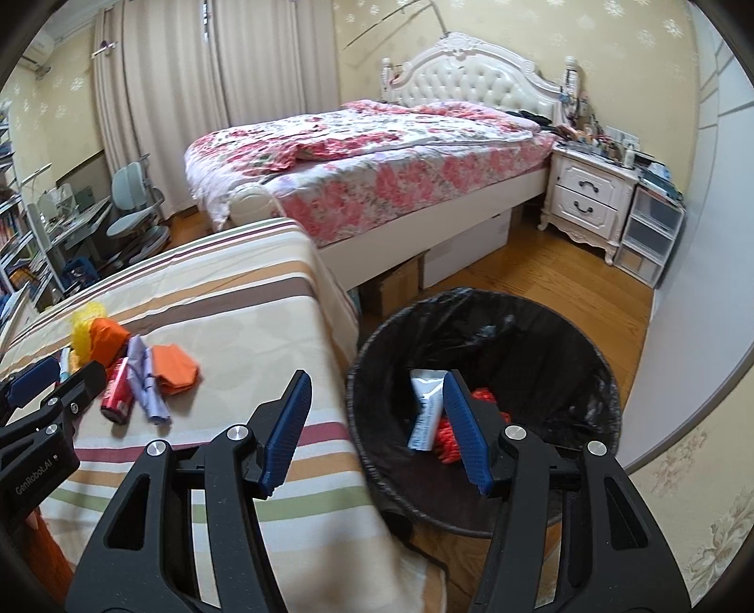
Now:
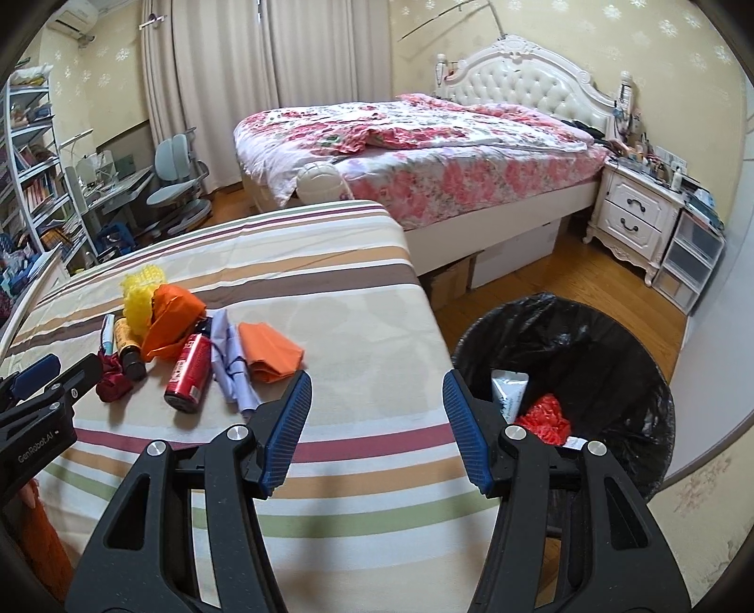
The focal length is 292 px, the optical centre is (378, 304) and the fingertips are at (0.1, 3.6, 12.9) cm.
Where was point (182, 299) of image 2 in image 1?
[109, 329]
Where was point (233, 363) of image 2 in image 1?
[146, 379]
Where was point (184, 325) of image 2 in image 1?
[113, 351]
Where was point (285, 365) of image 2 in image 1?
[183, 378]
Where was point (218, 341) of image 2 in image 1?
[133, 362]
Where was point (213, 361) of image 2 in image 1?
[128, 379]
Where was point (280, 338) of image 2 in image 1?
[184, 356]
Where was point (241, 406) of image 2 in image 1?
[150, 414]
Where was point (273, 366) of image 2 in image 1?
[170, 379]
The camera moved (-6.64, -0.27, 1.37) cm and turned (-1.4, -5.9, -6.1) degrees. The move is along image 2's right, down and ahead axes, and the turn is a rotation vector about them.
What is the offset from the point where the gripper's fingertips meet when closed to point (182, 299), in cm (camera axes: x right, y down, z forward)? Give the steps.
Match in image 1: (109, 329)
Lens distortion: too large to triangulate
Estimated depth ≈ 16.6 cm
Right of the camera ≈ -13.3 cm
Down from the camera ≈ -0.3 cm
Offset = (right, down, depth) - fingertips = (-13.3, -0.3, 16.6) - (0.1, 3.6, 12.9) = (-13.4, -3.9, 3.7) cm
Between the fingers? no
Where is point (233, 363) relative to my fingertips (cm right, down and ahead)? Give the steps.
Match in image 1: (146, 379)
Lens distortion: too large to triangulate
Estimated depth ≈ 15.6 cm
Right of the camera ≈ -8.6 cm
Down from the camera ≈ 3.5 cm
Offset = (right, down, depth) - fingertips = (-8.6, 3.5, 15.6) - (0.1, 3.6, 12.9) = (-8.7, -0.1, 2.7) cm
Between the fingers? no
